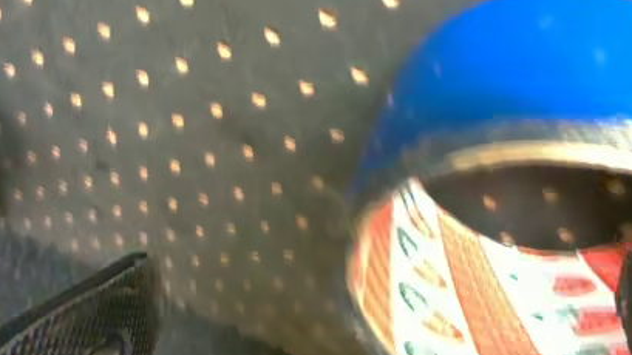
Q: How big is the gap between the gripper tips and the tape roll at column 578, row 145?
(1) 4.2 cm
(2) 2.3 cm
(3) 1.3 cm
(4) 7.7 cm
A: (1)
